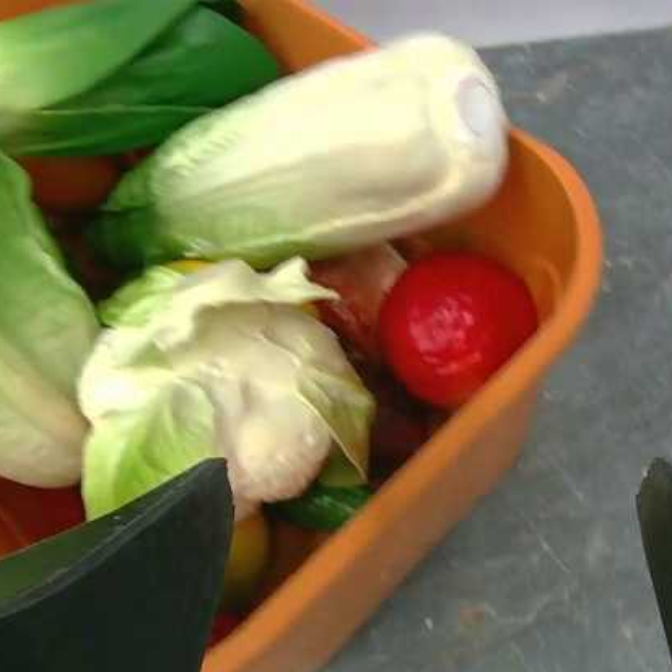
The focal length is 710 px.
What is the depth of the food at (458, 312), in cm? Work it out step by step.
Actual size ≈ 7.0 cm
Endpoints: (396, 375), (505, 266)
Size in the image = sqrt((505 - 396)^2 + (375 - 266)^2) = 154 px
Depth = focal length * actual size / size in the image = 710 * 7.0 / 154 = 32.3 cm
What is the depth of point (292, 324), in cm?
30.6
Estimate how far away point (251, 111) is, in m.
0.293
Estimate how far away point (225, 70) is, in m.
0.345
